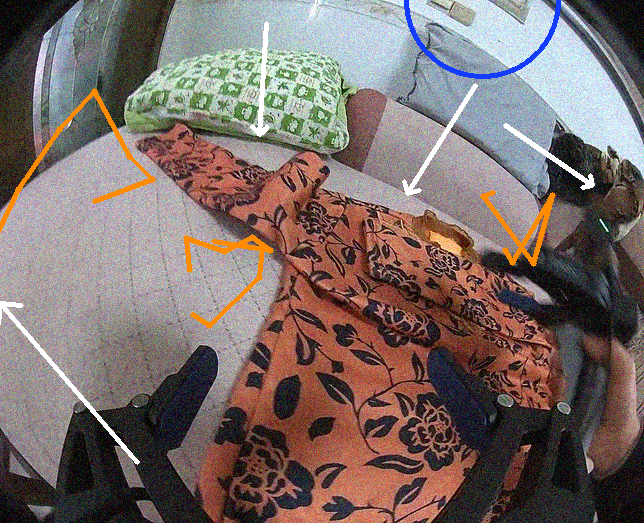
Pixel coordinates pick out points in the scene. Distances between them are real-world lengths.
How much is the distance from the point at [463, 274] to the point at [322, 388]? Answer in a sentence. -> Measured point to point, the point at [463, 274] and the point at [322, 388] are 11.6 inches apart.
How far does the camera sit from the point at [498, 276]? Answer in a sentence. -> The image puts the point at [498, 276] at a depth of 15.6 inches.
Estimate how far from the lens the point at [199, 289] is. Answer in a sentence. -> The point at [199, 289] has a depth from the camera of 7.4 inches.
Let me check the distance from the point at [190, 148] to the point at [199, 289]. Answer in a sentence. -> A straight line from the point at [190, 148] to the point at [199, 289] would be 12.9 inches long.
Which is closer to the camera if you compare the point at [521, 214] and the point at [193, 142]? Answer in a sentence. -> Of the point at [521, 214] and the point at [193, 142], the shallower in depth is the point at [193, 142].
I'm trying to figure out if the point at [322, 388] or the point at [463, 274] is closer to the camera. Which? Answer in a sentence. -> Between the point at [463, 274] and the point at [322, 388], the nearer to the camera turns out to be the point at [322, 388].
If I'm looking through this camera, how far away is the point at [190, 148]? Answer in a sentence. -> The image puts the point at [190, 148] at a depth of 14.2 inches.
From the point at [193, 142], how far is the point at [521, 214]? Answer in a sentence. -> The vector from the point at [193, 142] to the point at [521, 214] has a length of 35.2 inches.
